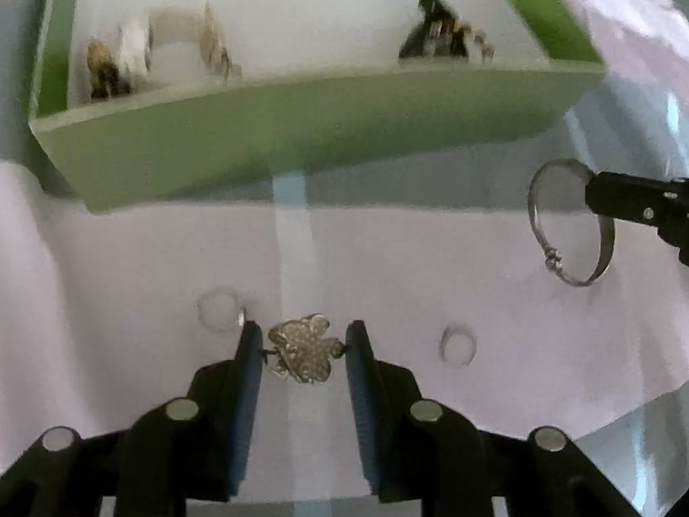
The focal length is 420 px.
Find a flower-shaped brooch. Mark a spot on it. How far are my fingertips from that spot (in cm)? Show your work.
Where the fingertips would meet: pixel (301, 337), depth ≈ 13.1 cm
Flower-shaped brooch: pixel (304, 349), depth ≈ 11.9 cm
Ahead = object depth − fingertip depth = 11.9 − 13.1 = -1.2 cm
Right of the fingertips ≈ 0.1 cm
Down from the fingertips ≈ 0.1 cm
Total distance = √(ahead² + right² + down²) = √((-1.2)² + 0.1² + 0.1²) = 1.2 cm
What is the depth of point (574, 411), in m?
0.170
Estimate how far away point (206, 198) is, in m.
0.183
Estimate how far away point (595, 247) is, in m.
0.210
